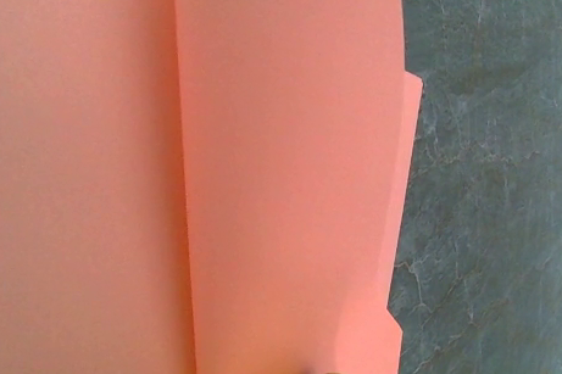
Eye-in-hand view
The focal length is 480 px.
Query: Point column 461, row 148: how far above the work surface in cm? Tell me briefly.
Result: Measured up from the work surface, point column 461, row 148 is at 0.0 centimeters.
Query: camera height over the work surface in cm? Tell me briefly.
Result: The camera is 6.1 centimeters above the work surface.
